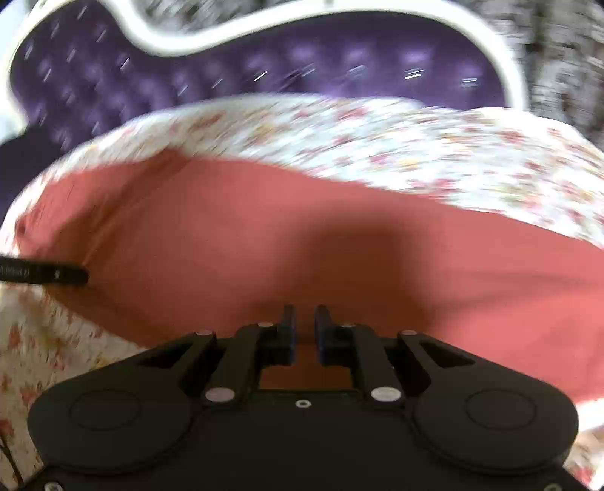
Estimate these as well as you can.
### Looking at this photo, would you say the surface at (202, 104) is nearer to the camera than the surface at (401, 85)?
No

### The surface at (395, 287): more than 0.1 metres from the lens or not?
Yes

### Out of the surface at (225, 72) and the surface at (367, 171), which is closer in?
The surface at (367, 171)

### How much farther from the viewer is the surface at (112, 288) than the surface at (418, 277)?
~0.030 metres

